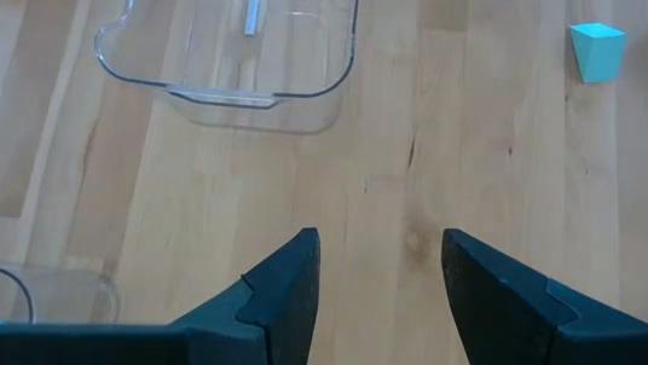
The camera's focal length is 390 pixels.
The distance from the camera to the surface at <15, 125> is thirty-six centimetres.
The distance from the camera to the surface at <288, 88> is thirty-seven centimetres.
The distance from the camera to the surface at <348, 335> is thirty-two centimetres.
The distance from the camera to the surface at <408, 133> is thirty-five centimetres.
